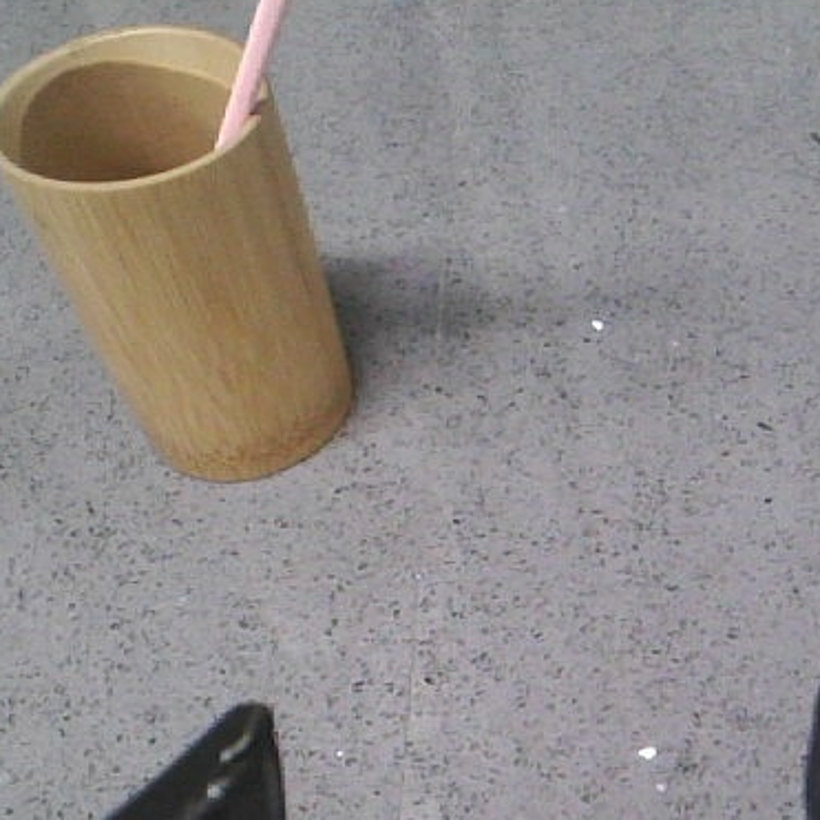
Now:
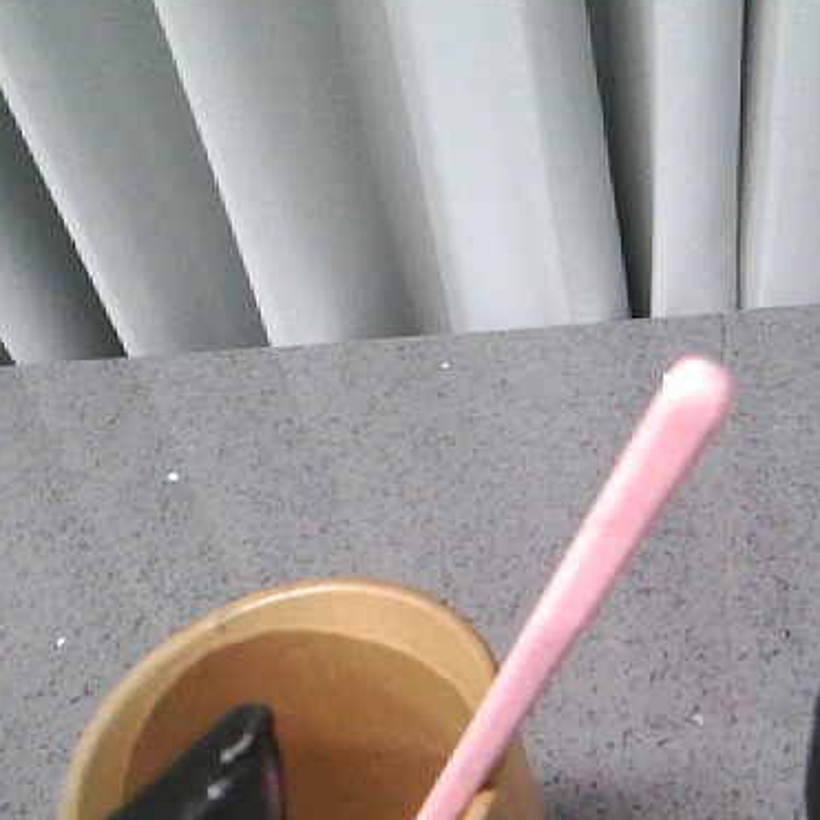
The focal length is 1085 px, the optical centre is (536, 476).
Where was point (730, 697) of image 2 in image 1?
[450, 207]
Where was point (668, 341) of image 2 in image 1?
out of view
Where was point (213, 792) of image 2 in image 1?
on the gripper
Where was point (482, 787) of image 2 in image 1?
[252, 113]
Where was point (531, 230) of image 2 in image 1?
out of view
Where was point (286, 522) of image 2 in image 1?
hidden
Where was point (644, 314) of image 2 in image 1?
out of view
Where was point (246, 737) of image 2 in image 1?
on the gripper
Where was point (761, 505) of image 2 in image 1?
[485, 87]
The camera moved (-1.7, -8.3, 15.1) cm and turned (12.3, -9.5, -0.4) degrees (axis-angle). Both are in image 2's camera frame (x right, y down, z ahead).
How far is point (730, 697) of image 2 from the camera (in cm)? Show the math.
In image 1: (450, 207)
Lens distortion: small
Corrected for the turn = (450, 207) rotated by (-12.3, 9.5, 0.4) degrees = (632, 446)
Parallax in y = 446 - 697 = -251 px
Pixels from centre = 446 - 476 = -30 px
Depth = (focal length × move down - pixels from centre × move ahead) / parallax = (1085 × (-8.3) - (-30) × 15.1) / (-251) = (-9005.5 - (-453)) / (-251) = -8552.5 / (-251) = 34.1 cm
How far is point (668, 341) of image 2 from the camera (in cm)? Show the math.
In image 1: out of view, so can't triangulate
Depth by eye ≈ 50.5 cm
